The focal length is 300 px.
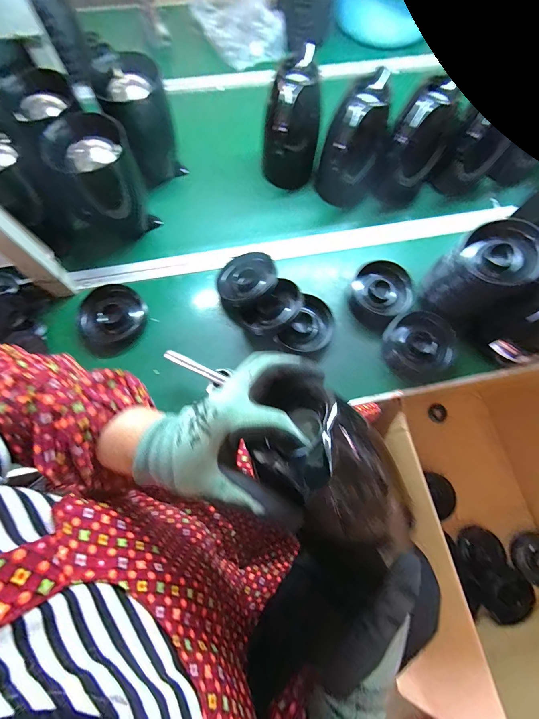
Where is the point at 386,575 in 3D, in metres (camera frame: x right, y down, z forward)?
(0.103, 0.189, 0.262)

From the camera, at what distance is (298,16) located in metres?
0.78

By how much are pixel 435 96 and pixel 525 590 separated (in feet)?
3.75

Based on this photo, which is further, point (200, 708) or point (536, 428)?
point (536, 428)

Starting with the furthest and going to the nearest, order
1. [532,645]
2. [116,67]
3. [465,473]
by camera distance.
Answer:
[465,473] > [532,645] > [116,67]

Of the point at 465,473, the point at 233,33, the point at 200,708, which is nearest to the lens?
the point at 200,708

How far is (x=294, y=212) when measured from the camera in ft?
2.27

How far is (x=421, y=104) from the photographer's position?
51.9 centimetres

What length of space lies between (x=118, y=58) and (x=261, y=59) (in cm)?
46.1

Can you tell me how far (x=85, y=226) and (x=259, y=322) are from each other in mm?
440

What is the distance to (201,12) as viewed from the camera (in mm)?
855

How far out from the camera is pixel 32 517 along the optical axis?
8.03 inches

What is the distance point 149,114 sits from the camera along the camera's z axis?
1.800 ft

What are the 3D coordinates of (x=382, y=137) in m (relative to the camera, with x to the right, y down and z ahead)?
(0.223, -0.438, 0.588)

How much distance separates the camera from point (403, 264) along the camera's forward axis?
634 millimetres

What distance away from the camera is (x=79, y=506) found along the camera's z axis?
0.23m

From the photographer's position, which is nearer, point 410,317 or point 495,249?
point 495,249

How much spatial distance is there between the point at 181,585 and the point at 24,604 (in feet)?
0.38

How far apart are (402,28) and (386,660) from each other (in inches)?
52.34

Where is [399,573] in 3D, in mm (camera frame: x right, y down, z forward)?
(112, 184, 257)

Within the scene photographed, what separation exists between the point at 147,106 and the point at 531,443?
1305 mm

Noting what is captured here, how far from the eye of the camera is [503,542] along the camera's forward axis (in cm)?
85.2

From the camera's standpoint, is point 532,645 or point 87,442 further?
point 532,645
